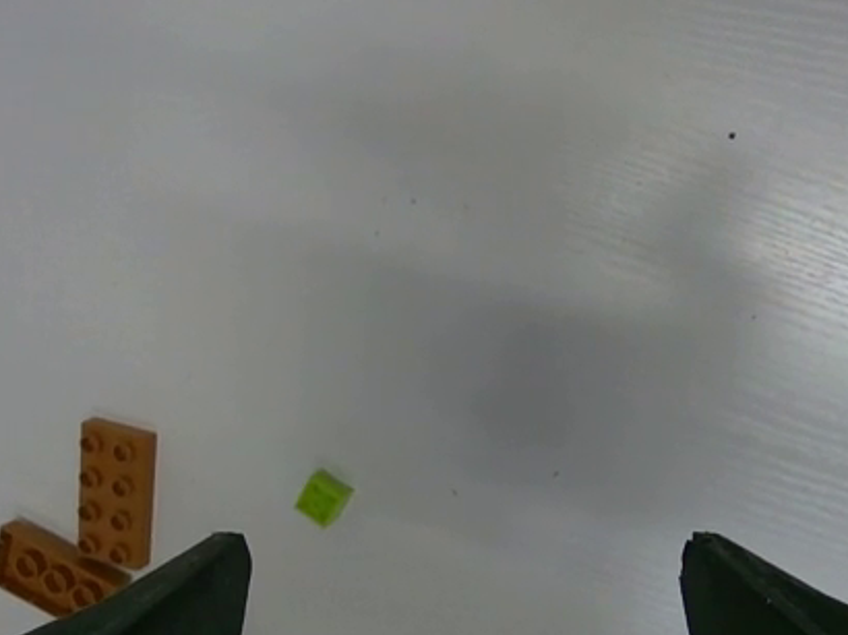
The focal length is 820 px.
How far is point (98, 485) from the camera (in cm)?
35.0
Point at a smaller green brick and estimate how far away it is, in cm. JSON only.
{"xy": [323, 499], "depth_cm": 32.7}
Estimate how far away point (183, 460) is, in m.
0.349
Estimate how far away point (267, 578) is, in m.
0.352
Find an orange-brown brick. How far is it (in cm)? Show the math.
Position in the image: (116, 495)
Edge pixels: (114, 563), (119, 424)
Apparent size = sqrt((119 - 114)^2 + (563 - 424)^2) = 139 px
Real size ≈ 6.3 cm
Depth = focal length * real size / apparent size = 820 * 6.3 / 139 = 37.2 cm
